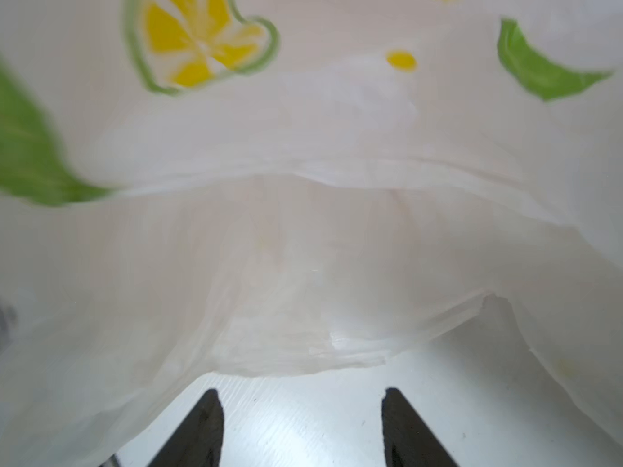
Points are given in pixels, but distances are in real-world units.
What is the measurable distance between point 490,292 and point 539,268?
0.116 ft

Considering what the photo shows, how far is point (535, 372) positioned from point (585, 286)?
0.063 metres

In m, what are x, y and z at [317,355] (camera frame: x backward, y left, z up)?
(-0.249, -0.005, -0.094)

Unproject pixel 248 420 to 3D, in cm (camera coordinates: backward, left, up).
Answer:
(-25.0, 5.3, -14.6)

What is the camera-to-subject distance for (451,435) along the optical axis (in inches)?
7.98

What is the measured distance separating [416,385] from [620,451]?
0.108 meters

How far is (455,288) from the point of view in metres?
0.232

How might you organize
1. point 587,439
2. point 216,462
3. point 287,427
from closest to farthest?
point 216,462 < point 587,439 < point 287,427

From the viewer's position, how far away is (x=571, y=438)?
0.184m

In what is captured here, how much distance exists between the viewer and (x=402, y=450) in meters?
0.075

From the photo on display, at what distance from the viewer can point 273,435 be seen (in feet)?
0.788

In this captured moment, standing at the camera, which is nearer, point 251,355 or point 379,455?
point 379,455

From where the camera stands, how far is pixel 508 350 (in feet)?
0.684

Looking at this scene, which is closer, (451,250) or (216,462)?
(216,462)

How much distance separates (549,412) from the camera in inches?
7.51

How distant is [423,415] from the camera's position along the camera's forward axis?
21.2cm

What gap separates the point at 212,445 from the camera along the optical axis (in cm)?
8.3

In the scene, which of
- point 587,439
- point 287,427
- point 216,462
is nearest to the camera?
point 216,462

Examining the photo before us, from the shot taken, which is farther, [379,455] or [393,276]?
[393,276]

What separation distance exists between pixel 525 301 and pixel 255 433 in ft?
0.733

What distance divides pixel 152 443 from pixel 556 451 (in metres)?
0.310

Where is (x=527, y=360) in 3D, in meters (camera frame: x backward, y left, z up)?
(-0.203, -0.141, -0.078)

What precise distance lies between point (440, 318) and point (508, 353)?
0.045 meters
